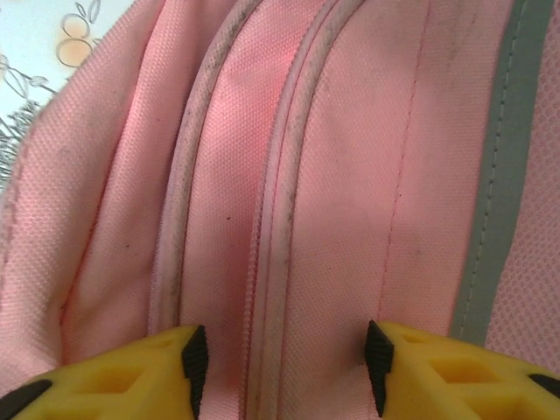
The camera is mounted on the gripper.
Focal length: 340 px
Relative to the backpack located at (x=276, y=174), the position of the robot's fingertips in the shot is lower.
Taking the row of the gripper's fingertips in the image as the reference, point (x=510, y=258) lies above it.
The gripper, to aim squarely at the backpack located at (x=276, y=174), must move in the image up.
